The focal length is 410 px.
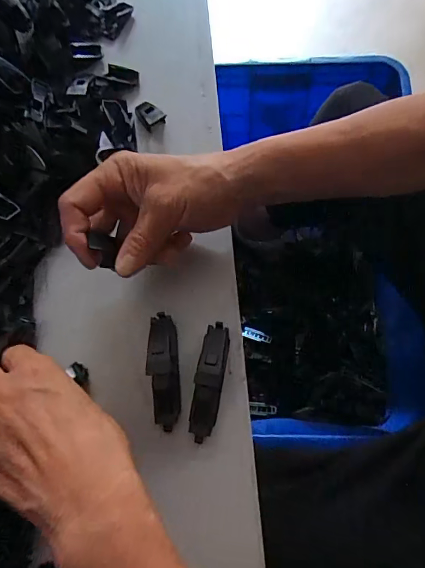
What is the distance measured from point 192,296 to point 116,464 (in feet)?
0.456

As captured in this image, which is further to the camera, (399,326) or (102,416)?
(399,326)

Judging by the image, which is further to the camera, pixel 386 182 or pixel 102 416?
pixel 386 182

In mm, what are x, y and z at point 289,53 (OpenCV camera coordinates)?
(359, -1076, 1866)

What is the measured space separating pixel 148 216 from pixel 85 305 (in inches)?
4.02

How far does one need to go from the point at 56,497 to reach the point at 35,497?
0.012 m

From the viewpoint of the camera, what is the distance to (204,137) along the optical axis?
36.8 centimetres

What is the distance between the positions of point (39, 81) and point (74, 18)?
0.286 feet

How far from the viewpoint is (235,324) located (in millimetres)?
315

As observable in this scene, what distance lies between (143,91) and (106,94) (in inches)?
1.33

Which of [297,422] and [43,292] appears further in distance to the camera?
[297,422]

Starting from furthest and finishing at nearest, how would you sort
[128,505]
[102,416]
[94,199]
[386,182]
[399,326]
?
[399,326]
[386,182]
[94,199]
[102,416]
[128,505]

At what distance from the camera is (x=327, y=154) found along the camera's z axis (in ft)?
0.956

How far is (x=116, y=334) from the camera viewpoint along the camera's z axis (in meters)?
0.322

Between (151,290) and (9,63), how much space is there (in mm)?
234

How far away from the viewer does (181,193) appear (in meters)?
0.261

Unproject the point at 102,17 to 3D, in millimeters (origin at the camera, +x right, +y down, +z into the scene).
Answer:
(-108, -264, 402)

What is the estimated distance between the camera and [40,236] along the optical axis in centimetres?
34.2

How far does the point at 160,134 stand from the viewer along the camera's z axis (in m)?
0.372

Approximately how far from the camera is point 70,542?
0.656 ft

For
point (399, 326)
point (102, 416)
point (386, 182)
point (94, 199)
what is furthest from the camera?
point (399, 326)

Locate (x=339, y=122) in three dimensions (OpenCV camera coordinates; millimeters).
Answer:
(93, -120, 296)

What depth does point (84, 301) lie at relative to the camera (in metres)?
0.329
